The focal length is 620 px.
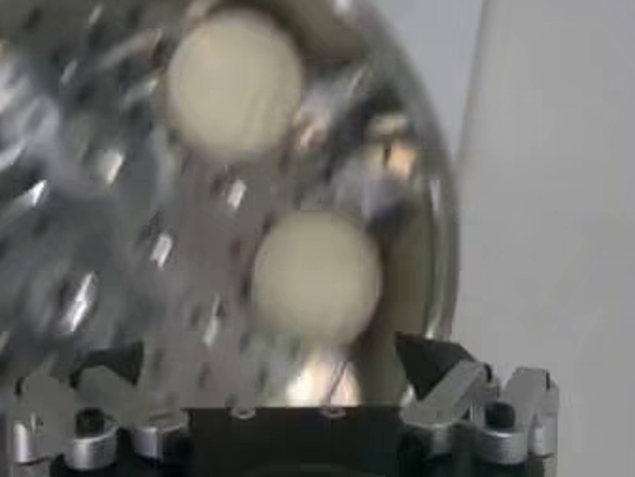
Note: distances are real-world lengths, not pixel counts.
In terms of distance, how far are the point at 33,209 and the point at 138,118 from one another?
0.073 meters

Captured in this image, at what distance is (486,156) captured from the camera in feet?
2.027

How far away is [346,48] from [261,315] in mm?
149

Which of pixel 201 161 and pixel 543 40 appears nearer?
pixel 201 161

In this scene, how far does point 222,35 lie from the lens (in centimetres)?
30.9

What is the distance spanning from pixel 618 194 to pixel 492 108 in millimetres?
162

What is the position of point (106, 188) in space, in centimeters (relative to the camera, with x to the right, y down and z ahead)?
(-11.0, -2.6, 31.5)

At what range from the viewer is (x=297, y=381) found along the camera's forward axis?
1.173ft

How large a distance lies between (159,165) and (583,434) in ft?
1.188

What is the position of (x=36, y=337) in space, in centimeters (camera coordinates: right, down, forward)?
(-13.9, 4.9, 29.6)

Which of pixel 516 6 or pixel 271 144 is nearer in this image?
pixel 271 144

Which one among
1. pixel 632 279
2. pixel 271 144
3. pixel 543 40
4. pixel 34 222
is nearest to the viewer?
pixel 34 222

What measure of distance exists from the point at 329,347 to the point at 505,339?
0.797ft

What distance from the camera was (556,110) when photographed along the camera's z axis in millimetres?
561

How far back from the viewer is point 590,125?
0.529 metres

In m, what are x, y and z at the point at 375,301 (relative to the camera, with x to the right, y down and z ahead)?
(0.030, 0.034, 0.344)

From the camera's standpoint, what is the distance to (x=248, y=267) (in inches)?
13.59

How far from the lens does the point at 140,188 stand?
1.058ft

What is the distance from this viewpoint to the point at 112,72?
12.59 inches

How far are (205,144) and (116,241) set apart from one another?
68 mm

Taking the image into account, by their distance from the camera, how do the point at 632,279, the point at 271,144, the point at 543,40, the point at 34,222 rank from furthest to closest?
the point at 543,40 → the point at 632,279 → the point at 271,144 → the point at 34,222

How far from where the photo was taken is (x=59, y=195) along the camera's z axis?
0.996 ft
